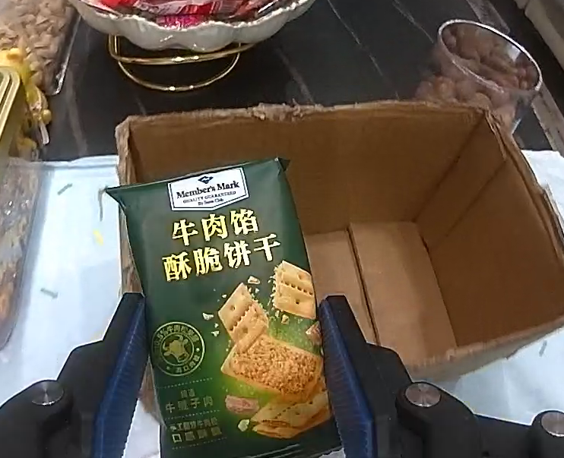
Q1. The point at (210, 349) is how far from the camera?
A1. approx. 11.2 centimetres

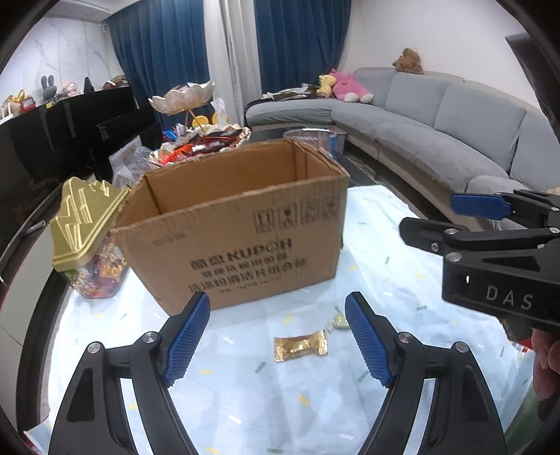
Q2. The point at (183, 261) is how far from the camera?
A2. approx. 19.5 centimetres

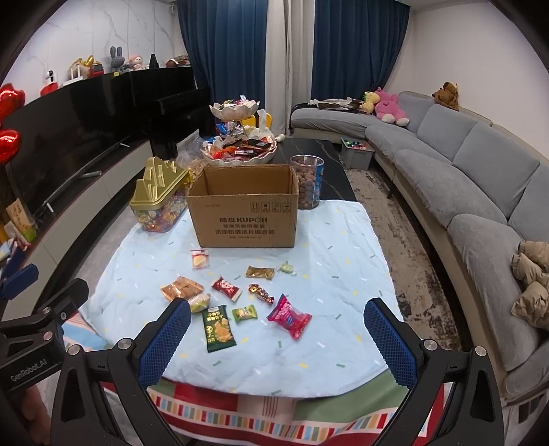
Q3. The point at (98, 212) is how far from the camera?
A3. approx. 107.2 centimetres

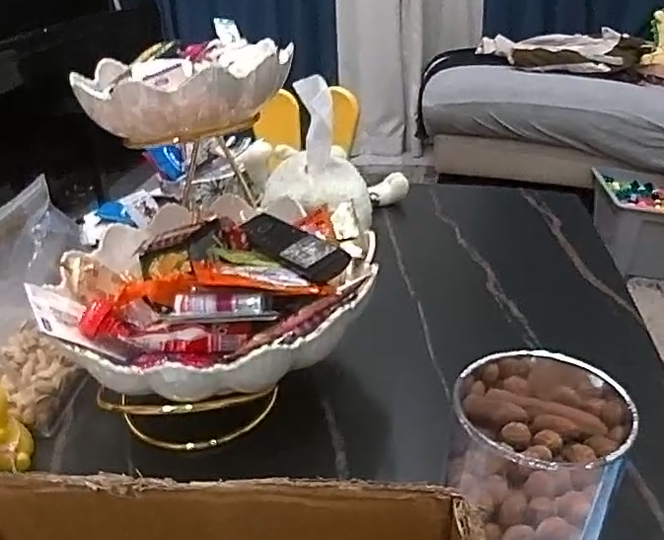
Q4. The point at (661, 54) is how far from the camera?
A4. approx. 196.5 centimetres

